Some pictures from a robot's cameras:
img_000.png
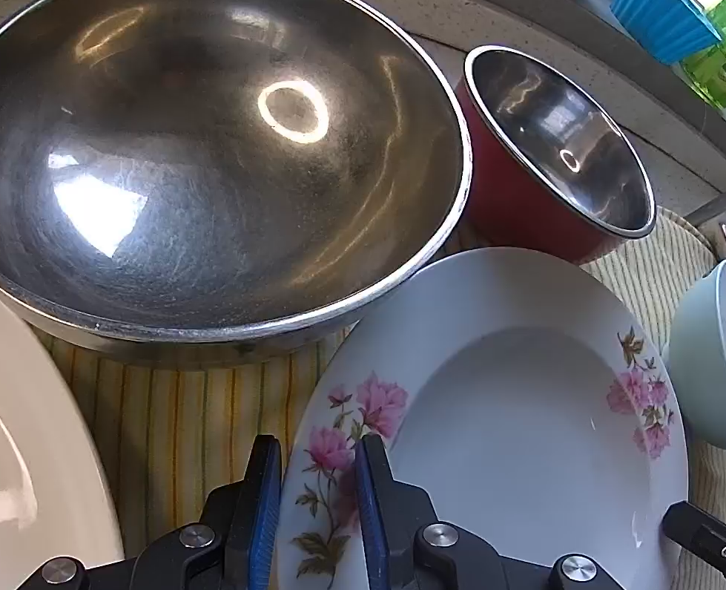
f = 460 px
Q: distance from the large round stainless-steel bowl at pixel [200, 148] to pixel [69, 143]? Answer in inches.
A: 1.8 inches.
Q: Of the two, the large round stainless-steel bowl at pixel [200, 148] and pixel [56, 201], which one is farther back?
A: The large round stainless-steel bowl at pixel [200, 148].
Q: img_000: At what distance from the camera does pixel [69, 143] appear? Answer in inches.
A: 4.5 inches.
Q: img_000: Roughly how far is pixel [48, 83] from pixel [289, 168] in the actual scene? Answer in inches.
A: 3.4 inches.
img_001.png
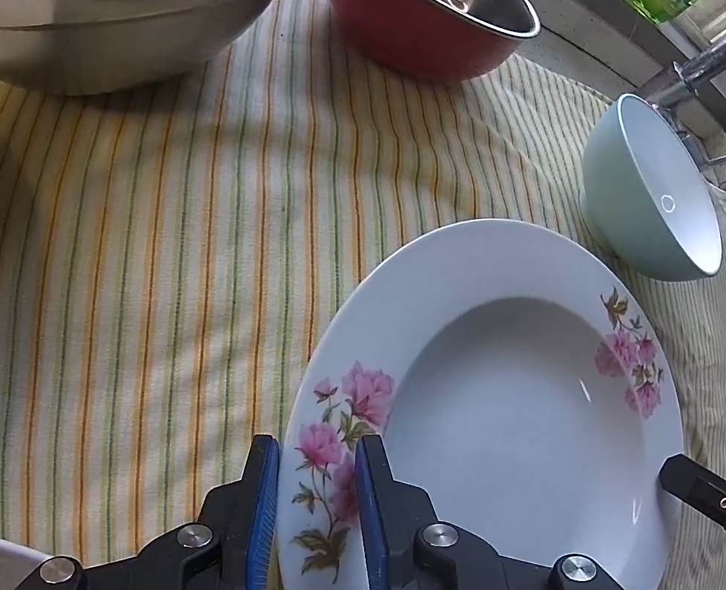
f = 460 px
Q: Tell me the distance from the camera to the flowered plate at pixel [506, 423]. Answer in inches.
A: 6.6 inches.
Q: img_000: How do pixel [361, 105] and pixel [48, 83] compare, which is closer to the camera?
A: Pixel [48, 83].
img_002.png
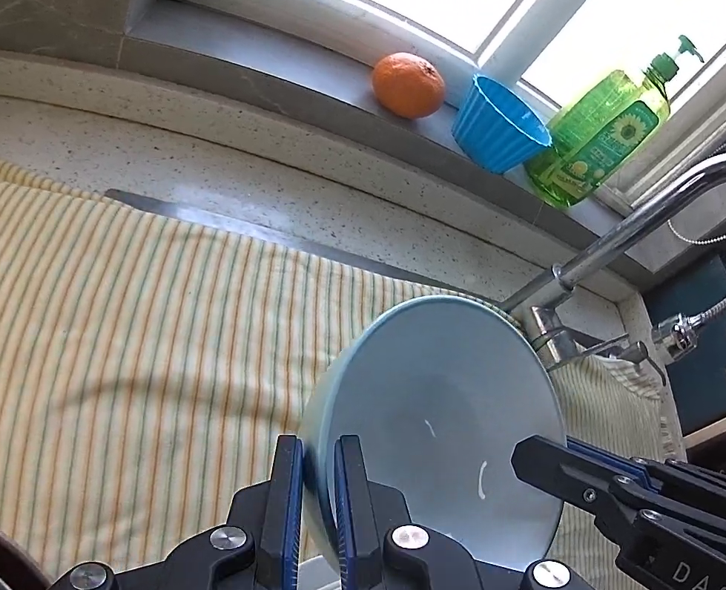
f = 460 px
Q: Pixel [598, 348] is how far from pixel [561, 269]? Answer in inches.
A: 3.4 inches.
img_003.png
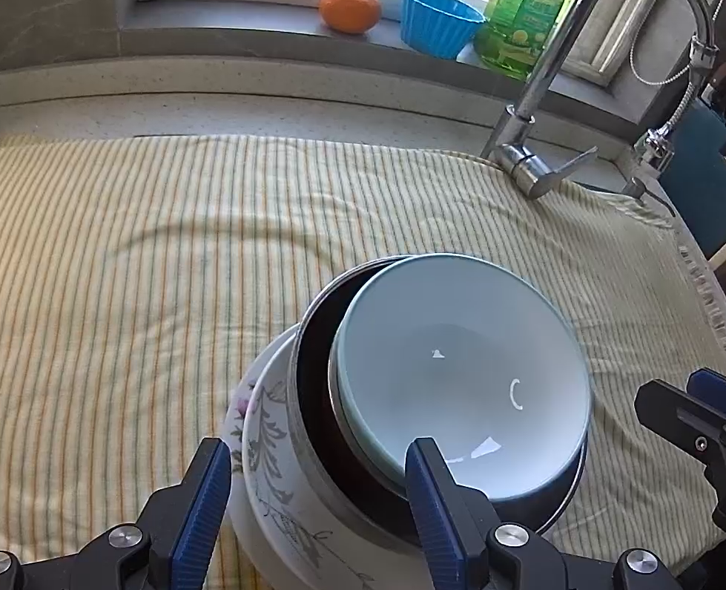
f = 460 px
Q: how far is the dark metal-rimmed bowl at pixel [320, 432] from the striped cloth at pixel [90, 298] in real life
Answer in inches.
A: 8.1 inches.
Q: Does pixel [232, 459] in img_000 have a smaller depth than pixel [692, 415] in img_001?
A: Yes.
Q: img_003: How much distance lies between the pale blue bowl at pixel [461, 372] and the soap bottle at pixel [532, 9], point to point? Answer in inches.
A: 21.2 inches.
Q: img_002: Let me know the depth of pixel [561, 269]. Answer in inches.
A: 15.8 inches.
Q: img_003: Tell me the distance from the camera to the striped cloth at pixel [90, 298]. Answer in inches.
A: 10.5 inches.
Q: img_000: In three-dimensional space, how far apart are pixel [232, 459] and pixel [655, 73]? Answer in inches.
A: 18.5 inches.
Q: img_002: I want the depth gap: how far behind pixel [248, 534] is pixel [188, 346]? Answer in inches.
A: 7.3 inches.
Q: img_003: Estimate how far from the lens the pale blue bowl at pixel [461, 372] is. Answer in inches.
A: 7.4 inches.
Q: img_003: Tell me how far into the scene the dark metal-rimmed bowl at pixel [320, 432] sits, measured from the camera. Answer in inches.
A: 6.2 inches.
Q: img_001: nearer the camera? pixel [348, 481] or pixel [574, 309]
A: Pixel [348, 481].
